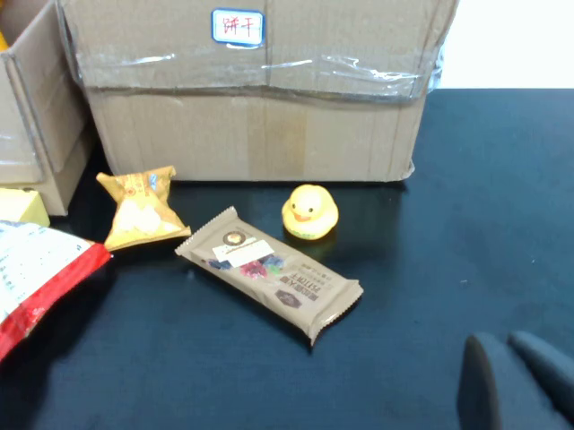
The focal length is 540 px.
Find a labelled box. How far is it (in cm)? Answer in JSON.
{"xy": [260, 99], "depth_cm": 44.6}
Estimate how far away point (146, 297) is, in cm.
41.1
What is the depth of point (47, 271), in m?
0.38
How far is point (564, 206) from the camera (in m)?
0.50
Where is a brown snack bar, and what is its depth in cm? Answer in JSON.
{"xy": [269, 273], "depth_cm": 40.4}
